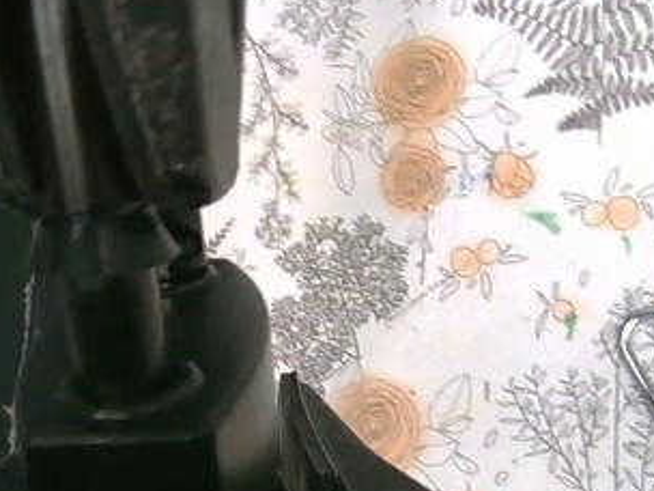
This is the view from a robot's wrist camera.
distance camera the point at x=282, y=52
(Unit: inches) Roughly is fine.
16 in

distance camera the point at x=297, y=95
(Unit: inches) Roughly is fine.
15 in

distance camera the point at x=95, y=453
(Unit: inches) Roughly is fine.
3 in

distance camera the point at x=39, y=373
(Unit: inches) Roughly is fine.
3 in

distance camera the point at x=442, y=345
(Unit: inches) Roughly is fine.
14 in

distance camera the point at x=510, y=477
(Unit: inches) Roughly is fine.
13 in

